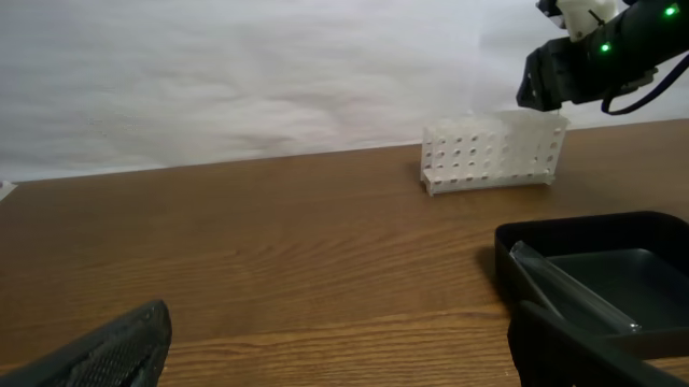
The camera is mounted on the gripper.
1. Let me know the depth of the point at (220,304). [millimeters] Reply in plain English.
Along the camera's viewing axis, the point at (220,304) is 338 mm out.
2. For this image, determine the depth of the point at (413,264). [millimeters] Reply in plain English.
The depth of the point at (413,264) is 369 mm.
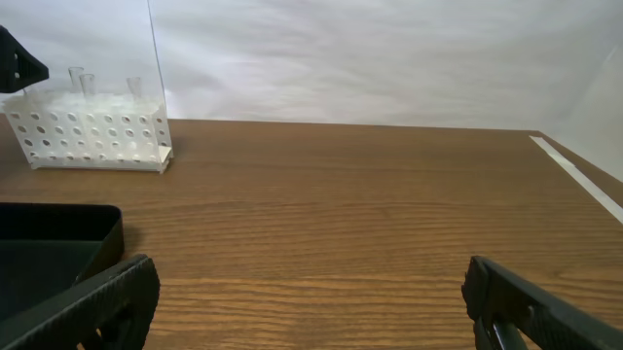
3. Let me know the depth of the point at (399,295). [millimeters] Reply in plain English.
Along the camera's viewing axis, the point at (399,295) is 304 mm out.
4. For this image, determine the depth of the point at (23,235). [millimeters] Reply in plain English.
The depth of the point at (23,235) is 325 mm.
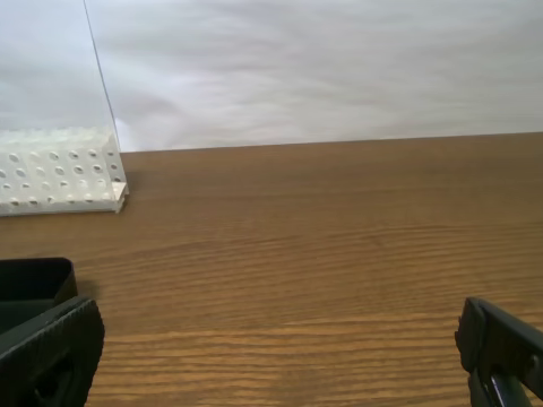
5. Let me know the depth of the point at (407,336). [millimeters] Reply in plain English.
Along the camera's viewing axis, the point at (407,336) is 298 mm out.
6. For this image, determine the depth of the point at (227,327). [millimeters] Reply in plain English.
The depth of the point at (227,327) is 311 mm.
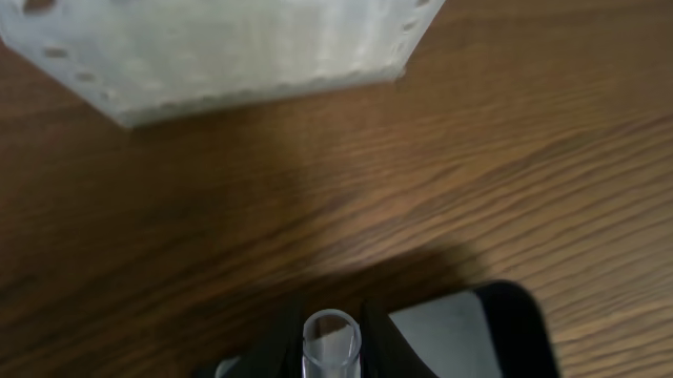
7. Let me know the depth of the point at (363,108). [millimeters] Reply in plain English.
Along the camera's viewing axis, the point at (363,108) is 230 mm out.
8. For this image, determine the depth of the point at (181,223). [millimeters] Reply in plain English.
The depth of the point at (181,223) is 203 mm.
